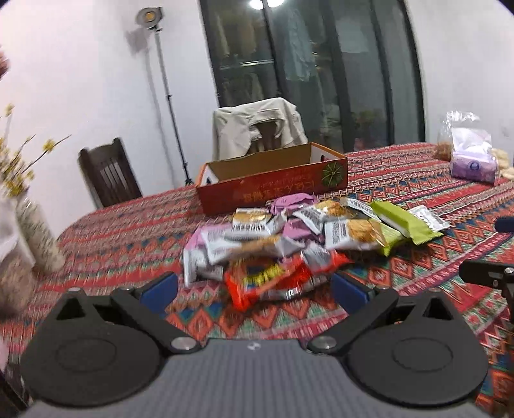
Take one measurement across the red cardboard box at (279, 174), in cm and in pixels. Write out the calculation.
Physical size ≈ 32.0 cm
Opposite edges: (197, 192), (347, 161)
Size in pixels = √((347 − 197)² + (192 − 161)²) = 153 px
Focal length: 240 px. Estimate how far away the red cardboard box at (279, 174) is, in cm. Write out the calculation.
Depth = focal length × physical size ÷ size in pixels = 240 × 32.0 ÷ 153 = 50.2 cm
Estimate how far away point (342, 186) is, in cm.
50.6
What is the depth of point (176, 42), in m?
1.48
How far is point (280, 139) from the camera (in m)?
1.35
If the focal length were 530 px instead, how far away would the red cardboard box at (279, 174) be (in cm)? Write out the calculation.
Depth = focal length × physical size ÷ size in pixels = 530 × 32.0 ÷ 153 = 110.8 cm
